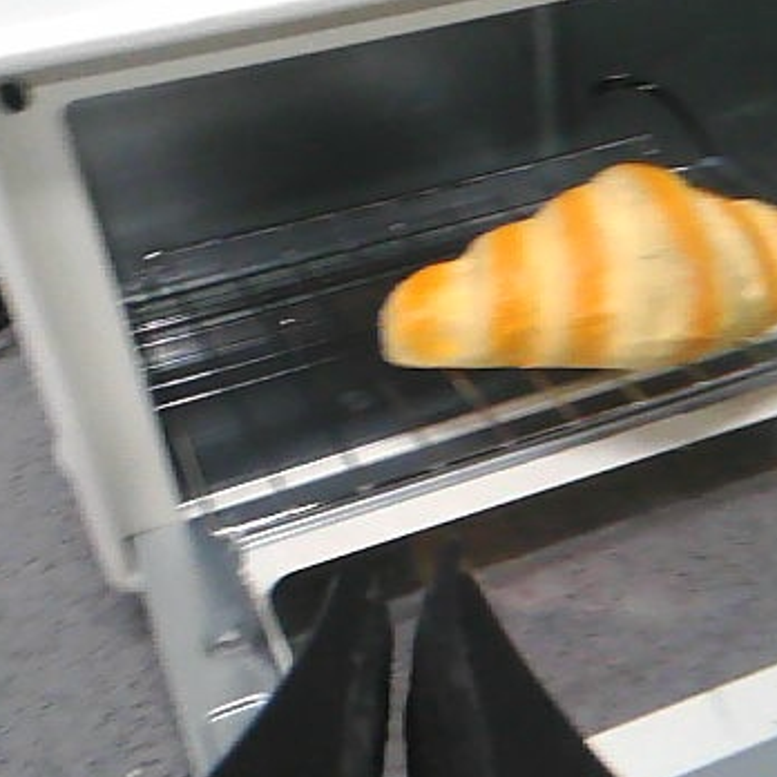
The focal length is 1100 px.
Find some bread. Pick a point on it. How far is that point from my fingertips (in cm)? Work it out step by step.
Where the fingertips would meet: at (399, 652), depth ≈ 11.6 cm
Bread: at (641, 271), depth ≈ 32.9 cm
Forward = object depth - fingertip depth = 32.9 - 11.6 = 21.3 cm
Right of the fingertips ≈ 7.2 cm
Down from the fingertips ≈ -5.3 cm
Straight-line distance = sqrt(forward^2 + right^2 + down^2) = sqrt(21.3^2 + 7.2^2 + (-5.3)^2) = 23.1 cm
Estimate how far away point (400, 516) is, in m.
0.350
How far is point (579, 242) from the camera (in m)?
0.335
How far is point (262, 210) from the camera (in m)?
0.503
